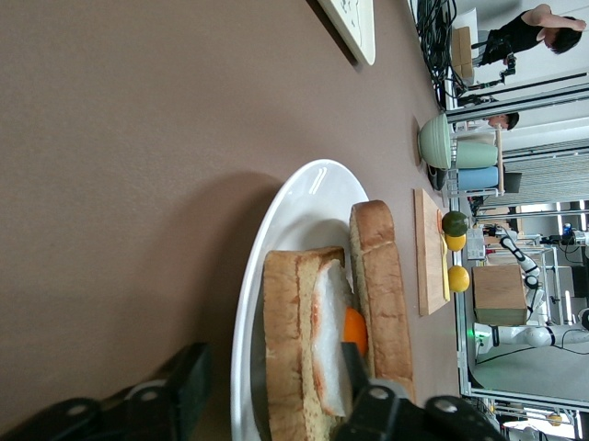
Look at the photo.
With respect to the gripper, is the yolk at pixel [354, 326] located on the left or on the right? -> right
Side of the plate at pixel [307, 216] with respect to the end effector: left or right? -> right
My fingers need to get to the egg slice at pixel [332, 293]. Left or right, up or down, forward or back, by how much each, in millimeters? Digits only. Use signs: + is right and down and forward. -> +31, -19, +44
Give the along-axis distance from the fingertip plane to the yolk at pixel [354, 326]. (in millimeters) Digits only. -> 44
How far ahead along the tool axis is the plate at pixel [307, 216] from the TCP, in millimeters? Digits only. -> 71
quick one: wrist camera frame, up or down for the fingers to point at the plate at pixel [307, 216] -> up
